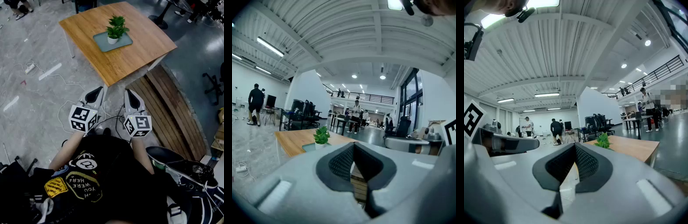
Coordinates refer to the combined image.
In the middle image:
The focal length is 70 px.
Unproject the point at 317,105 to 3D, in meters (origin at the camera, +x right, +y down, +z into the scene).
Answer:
(-2.008, -0.513, 5.002)

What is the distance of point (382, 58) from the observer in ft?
3.66

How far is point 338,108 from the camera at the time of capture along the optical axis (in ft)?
28.10

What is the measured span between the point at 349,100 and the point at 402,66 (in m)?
5.59

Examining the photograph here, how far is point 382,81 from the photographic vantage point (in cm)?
580.5

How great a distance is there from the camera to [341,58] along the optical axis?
152.4cm

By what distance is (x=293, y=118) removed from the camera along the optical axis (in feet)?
5.67

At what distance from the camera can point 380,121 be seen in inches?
247.49

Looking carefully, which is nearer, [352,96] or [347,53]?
[347,53]

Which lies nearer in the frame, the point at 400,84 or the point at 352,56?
the point at 352,56

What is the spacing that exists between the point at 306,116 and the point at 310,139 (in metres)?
1.98

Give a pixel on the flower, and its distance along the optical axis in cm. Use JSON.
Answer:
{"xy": [321, 136], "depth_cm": 68.2}

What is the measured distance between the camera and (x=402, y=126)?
5.082ft

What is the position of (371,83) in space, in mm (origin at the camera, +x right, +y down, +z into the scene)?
(2822, -3158, 6324)

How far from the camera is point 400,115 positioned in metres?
4.30

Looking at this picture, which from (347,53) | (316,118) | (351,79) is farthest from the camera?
(351,79)

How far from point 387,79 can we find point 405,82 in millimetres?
1920

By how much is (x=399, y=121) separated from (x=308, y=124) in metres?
6.38
